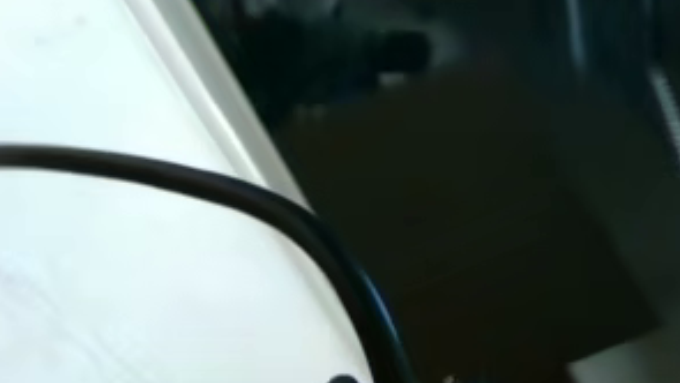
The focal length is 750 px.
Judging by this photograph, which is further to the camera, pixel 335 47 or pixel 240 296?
pixel 335 47

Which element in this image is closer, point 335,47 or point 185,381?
point 185,381

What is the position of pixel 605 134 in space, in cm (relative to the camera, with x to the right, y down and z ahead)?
(73.7, -15.7, 201.2)

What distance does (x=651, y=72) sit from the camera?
2013 millimetres

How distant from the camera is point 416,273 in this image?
1915 mm

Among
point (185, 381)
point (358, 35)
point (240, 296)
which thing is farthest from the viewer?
point (358, 35)

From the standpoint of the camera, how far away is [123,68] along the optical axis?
0.529 meters

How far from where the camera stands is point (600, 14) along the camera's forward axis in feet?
6.463

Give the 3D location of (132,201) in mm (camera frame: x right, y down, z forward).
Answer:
(-163, 7, 617)

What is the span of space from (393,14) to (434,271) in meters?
0.657

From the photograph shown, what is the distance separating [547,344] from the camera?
1.980 metres

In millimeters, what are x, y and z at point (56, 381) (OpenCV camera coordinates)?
(-270, 182, 757)

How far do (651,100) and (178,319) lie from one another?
170.8 centimetres

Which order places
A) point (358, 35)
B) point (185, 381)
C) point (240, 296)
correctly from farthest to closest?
1. point (358, 35)
2. point (185, 381)
3. point (240, 296)

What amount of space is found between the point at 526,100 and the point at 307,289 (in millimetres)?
1370

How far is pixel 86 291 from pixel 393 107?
1.305m

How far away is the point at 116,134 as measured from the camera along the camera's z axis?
56.8 centimetres

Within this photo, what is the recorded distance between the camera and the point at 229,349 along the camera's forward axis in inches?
30.94

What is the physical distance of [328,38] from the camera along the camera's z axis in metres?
1.847

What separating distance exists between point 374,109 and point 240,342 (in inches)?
46.45

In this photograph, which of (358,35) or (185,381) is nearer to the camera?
(185,381)

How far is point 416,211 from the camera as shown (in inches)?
75.39

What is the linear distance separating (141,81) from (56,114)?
0.210 ft
